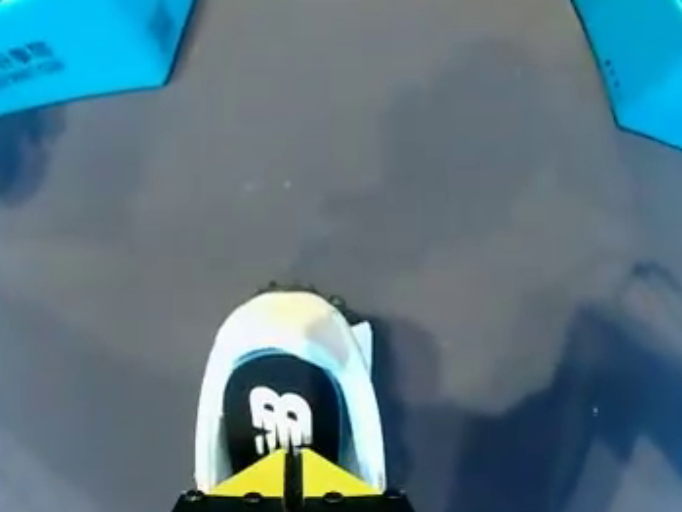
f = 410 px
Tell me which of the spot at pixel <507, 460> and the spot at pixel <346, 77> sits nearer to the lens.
spot at pixel <507, 460>
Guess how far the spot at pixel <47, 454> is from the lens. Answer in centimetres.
24.2
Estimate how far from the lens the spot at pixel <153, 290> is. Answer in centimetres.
27.4
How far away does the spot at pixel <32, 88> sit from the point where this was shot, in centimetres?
28.5
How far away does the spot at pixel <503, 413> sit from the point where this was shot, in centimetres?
25.6
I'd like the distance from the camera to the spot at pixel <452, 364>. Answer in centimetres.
26.3
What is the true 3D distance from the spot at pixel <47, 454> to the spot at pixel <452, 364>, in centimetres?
32.4
